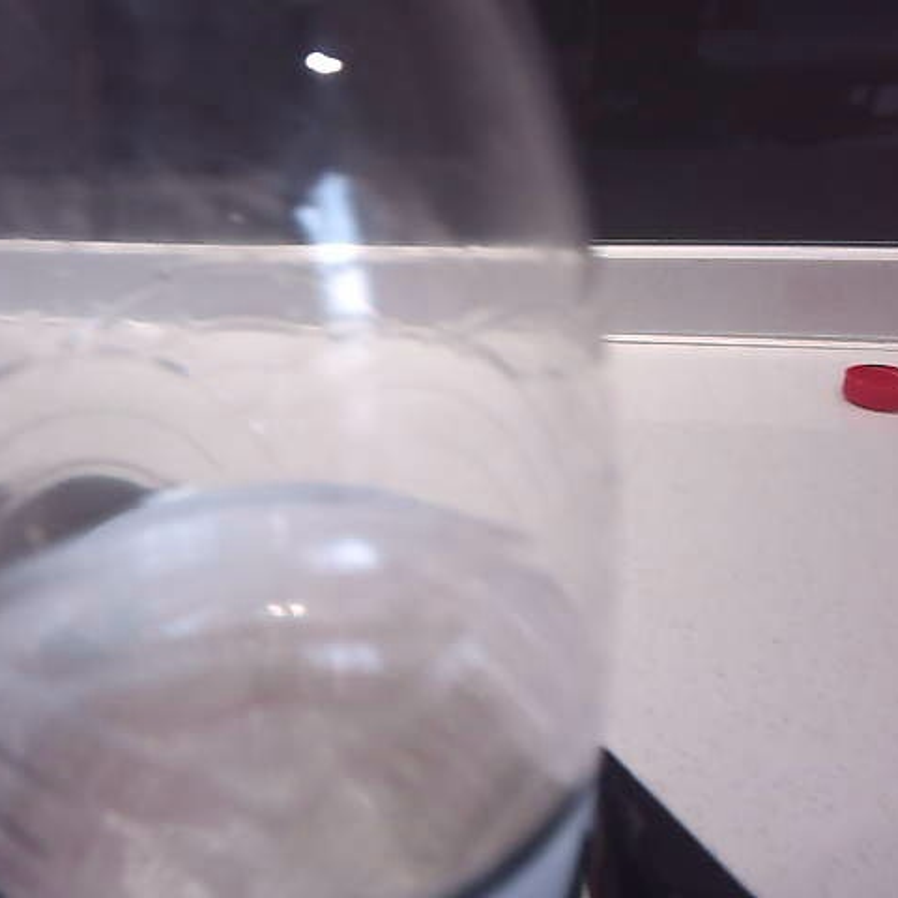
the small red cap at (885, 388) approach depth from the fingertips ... 319 millimeters
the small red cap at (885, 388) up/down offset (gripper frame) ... 115 millimeters down
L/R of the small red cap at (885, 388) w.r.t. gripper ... Right
